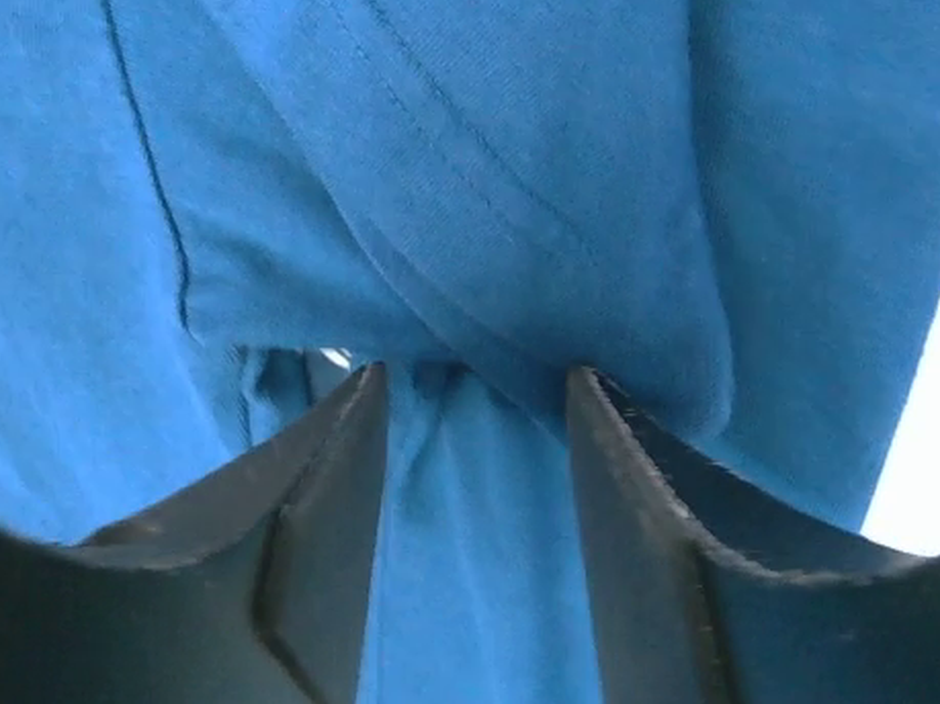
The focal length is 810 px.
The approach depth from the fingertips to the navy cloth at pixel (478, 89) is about 2.2 cm.
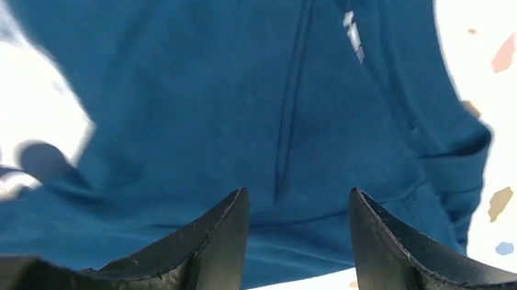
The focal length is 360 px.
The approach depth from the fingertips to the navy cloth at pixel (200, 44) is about 6.2 cm.
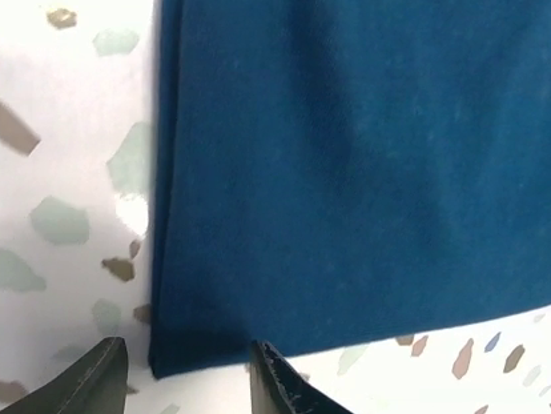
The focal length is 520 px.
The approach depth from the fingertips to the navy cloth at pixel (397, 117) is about 6.4 cm.
